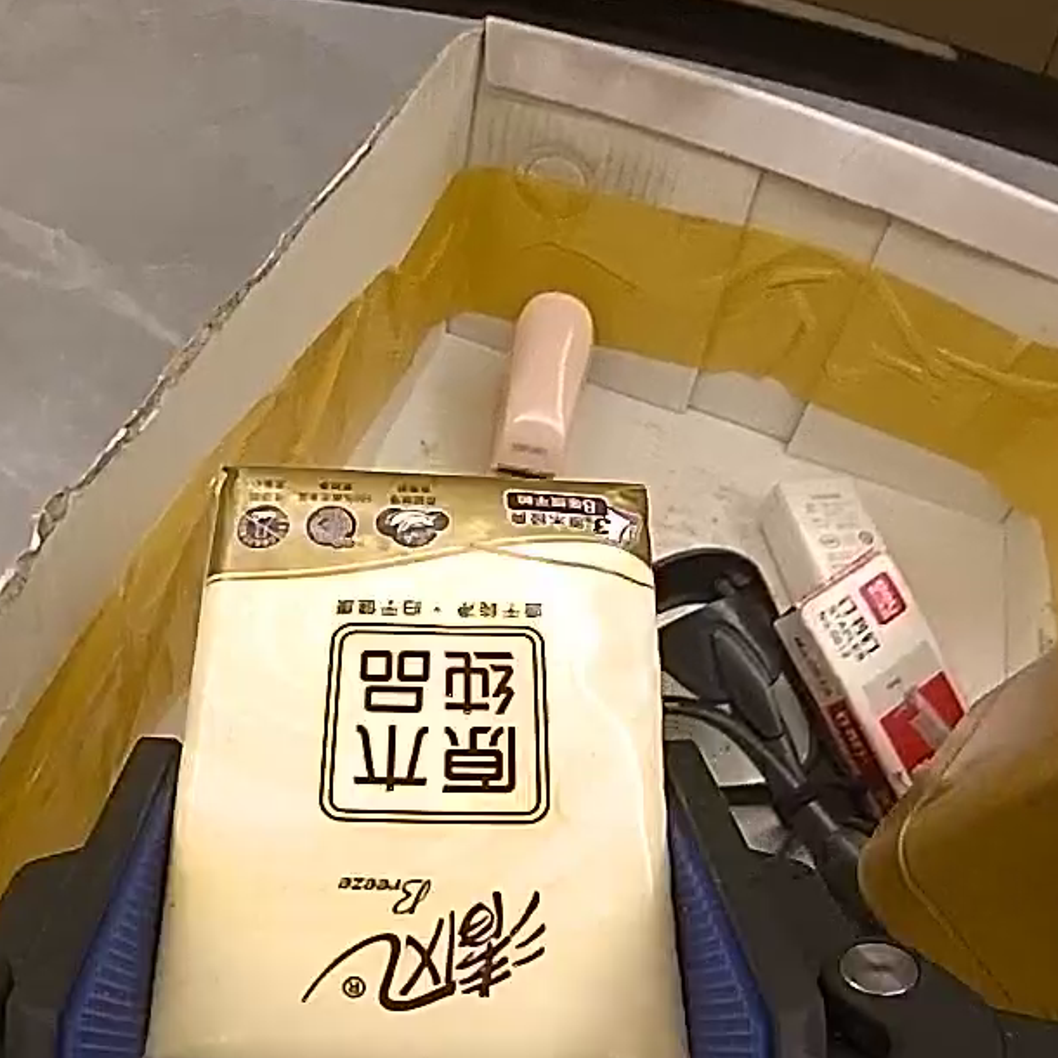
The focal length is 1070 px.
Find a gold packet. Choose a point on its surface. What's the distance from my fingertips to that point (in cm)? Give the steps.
Where the fingertips would meet: at (412, 764), depth ≈ 13.1 cm
Gold packet: at (418, 904), depth ≈ 9.4 cm
Ahead = object depth - fingertip depth = 9.4 - 13.1 = -3.7 cm
Right of the fingertips ≈ 0.1 cm
Down from the fingertips ≈ 0.4 cm
Straight-line distance = √(ahead² + right² + down²) = √((-3.7)² + 0.1² + 0.4²) = 3.7 cm
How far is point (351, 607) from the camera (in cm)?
11.4
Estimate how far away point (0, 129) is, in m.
0.43
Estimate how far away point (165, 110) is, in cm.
44.7
